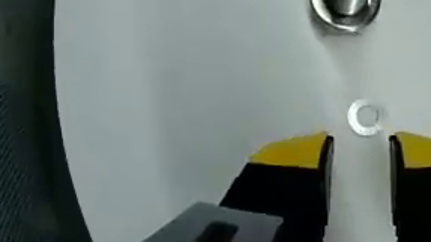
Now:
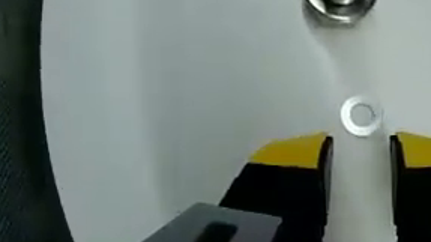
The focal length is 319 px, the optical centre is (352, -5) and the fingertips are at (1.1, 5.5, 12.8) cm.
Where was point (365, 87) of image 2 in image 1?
[369, 91]
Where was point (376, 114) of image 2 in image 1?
[380, 116]
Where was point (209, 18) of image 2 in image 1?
[217, 26]
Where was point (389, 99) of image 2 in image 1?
[392, 102]
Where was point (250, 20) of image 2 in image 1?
[257, 28]
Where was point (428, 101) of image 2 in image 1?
[428, 104]
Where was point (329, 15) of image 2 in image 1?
[335, 25]
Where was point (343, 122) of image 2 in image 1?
[349, 123]
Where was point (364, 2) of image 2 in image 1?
[368, 12]
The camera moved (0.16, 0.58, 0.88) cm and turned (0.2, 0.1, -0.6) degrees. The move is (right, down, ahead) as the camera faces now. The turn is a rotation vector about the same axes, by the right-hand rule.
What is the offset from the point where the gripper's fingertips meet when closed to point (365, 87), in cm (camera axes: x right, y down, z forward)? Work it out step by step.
In image 1: (369, 91)
Lens distortion: small
With the camera's turn undone = (369, 91) rotated by (-0.2, -0.1, 0.6) degrees = (367, 92)
Disparity in y = 92 - 87 = 5 px, too small to triangulate
Estimated depth: about 14.6 cm
Right of the camera: about 0.6 cm
Down from the camera: about 4.4 cm
From the fingertips = (right, down, depth) - fingertips = (0.6, 4.4, 14.6) - (1.1, 5.5, 12.8) = (-0.5, -1.1, 1.8) cm
Between the fingers? no
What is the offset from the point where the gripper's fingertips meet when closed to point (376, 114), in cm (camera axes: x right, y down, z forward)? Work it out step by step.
In image 1: (380, 116)
Lens distortion: small
With the camera's turn undone = (380, 116) rotated by (-0.2, -0.1, 0.6) degrees = (378, 118)
Disparity in y = 118 - 114 = 4 px, too small to triangulate
Estimated depth: about 14.0 cm
Right of the camera: about 1.1 cm
Down from the camera: about 5.6 cm
From the fingertips = (right, down, depth) - fingertips = (1.1, 5.6, 14.0) - (1.1, 5.5, 12.8) = (0.0, 0.1, 1.2) cm
Between the fingers? maybe
